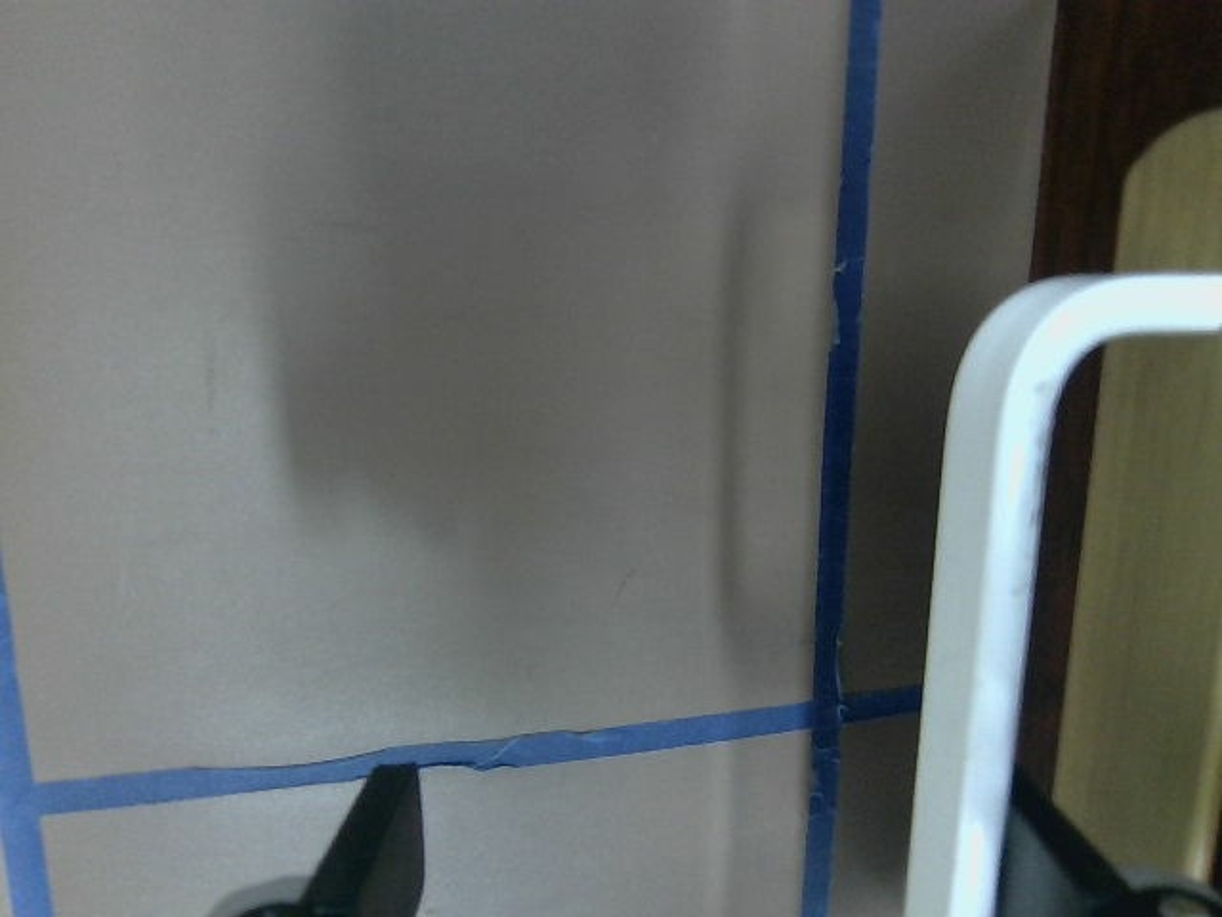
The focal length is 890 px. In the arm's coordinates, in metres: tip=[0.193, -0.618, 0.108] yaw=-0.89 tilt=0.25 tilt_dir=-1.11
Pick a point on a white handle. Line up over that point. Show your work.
White handle: pixel (982, 631)
Going straight down, the gripper lands at: (570, 593)
Offset right in the picture: about 0.052 m
Offset up in the picture: about 0.026 m (measured parallel to the ground, though from here the point appears below the landing spot)
Picture right, in the arm's axes = (cos(yaw), sin(yaw)) = (cos(-0.89), sin(-0.89)) = (0.629, -0.777)
Picture up, in the arm's axes = (-sin(yaw), cos(yaw)) = (0.777, 0.629)
Move = offset right * picture right + offset up * picture up = 0.052 * (0.629, -0.777) + 0.026 * (0.777, 0.629) = (0.053, -0.024) m
Target = tip + move = (0.193, -0.618) + (0.053, -0.024) = (0.246, -0.642) m
Length of the move = sqrt(0.053^2 + (-0.024)^2) = 0.058 m
Lined up to begin with (within 0.02 m)? 0.058 >= 0.02, so no
